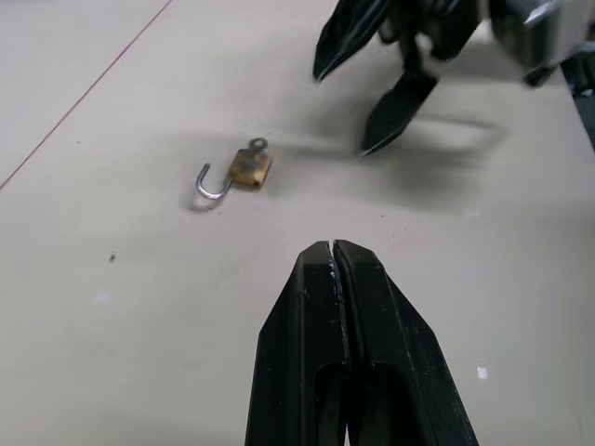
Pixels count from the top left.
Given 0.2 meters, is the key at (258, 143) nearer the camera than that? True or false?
false
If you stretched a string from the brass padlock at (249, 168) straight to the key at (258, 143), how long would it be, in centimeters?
about 2.6 centimeters
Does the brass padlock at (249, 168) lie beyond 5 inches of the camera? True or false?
true
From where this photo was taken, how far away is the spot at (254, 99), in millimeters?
about 275 millimeters
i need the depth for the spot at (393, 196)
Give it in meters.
about 0.224 meters
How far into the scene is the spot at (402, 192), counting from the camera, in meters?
about 0.226 meters
